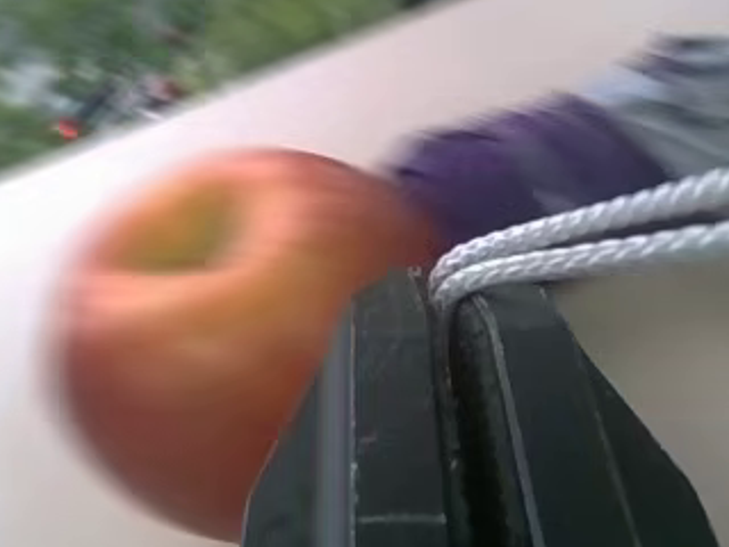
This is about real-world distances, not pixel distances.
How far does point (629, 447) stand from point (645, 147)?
0.16m

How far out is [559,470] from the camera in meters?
0.07

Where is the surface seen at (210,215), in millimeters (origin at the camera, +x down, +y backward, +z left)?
(-11, -167, 29)

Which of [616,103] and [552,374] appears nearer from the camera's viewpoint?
[552,374]

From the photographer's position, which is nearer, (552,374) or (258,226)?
(552,374)

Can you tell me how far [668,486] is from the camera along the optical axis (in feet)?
0.22

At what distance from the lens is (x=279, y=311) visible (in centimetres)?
14.8

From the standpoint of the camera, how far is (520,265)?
0.310ft

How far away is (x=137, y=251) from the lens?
167 mm

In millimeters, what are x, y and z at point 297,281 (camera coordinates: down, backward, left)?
(1, -149, 11)

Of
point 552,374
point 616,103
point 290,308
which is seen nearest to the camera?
point 552,374

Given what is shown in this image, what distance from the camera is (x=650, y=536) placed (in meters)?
0.06

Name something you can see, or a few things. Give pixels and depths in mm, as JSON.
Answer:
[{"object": "red apple", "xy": [203, 333], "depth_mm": 148}, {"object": "folded grey-and-purple umbrella", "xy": [716, 103], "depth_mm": 219}]

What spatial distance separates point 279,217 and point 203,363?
29mm

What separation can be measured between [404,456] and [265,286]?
0.283 ft

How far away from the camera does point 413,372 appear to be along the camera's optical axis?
7.4 centimetres

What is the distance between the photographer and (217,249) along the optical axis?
0.529 ft
